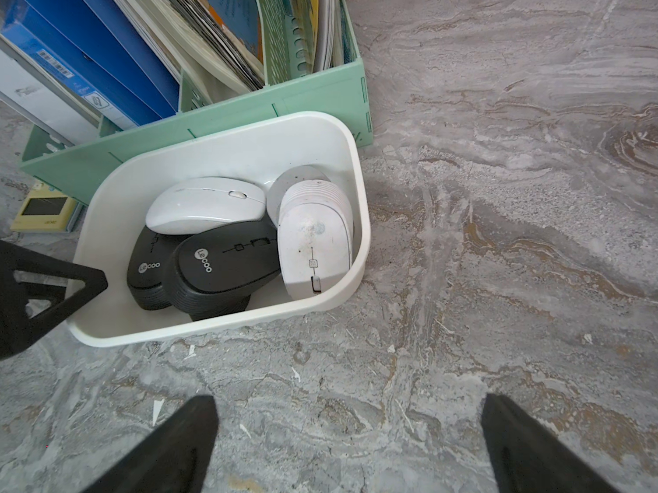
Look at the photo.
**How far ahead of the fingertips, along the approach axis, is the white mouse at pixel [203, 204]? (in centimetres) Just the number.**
19.6

